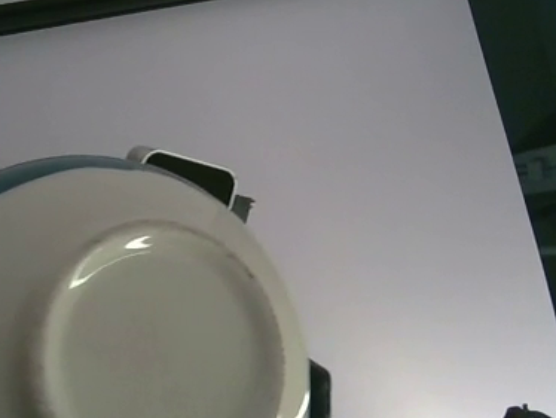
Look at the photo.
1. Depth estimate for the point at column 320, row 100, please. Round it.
84 cm from the camera.
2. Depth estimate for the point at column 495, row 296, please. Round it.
88 cm from the camera.
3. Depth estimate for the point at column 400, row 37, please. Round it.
88 cm from the camera.
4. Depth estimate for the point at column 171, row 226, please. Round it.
12 cm from the camera.
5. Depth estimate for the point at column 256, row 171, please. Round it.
80 cm from the camera.
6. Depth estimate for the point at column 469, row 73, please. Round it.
91 cm from the camera.
